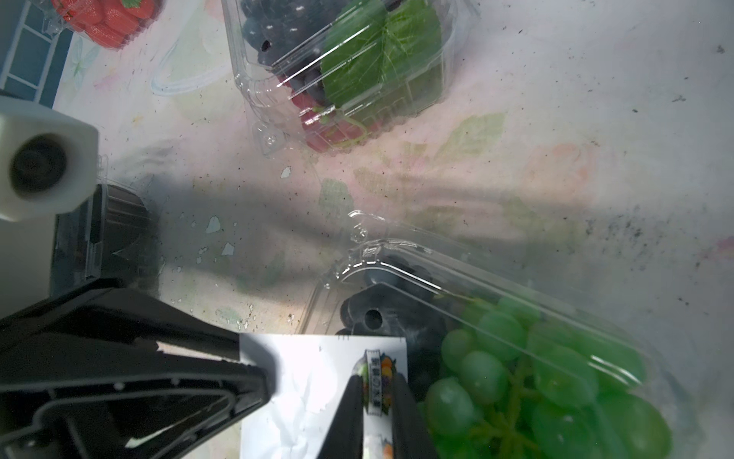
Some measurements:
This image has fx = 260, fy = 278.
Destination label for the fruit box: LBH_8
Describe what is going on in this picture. A black gripper reaches in from the lower left over a pale, worn surface with a faded print. Clear plastic boxes of fruit sit on the surface, and a white piece of paper or card is by the gripper. Part of something red shows in the top left corner.
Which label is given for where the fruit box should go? The fruit box should go to LBH_8.
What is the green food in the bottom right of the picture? Green grapes
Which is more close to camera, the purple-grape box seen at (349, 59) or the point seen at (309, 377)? That would be the point seen at (309, 377).
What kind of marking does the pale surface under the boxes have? It has a faded print in soft green and pink, with dark specks and worn patches.
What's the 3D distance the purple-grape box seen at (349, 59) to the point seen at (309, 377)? Just about 15.6 centimeters.
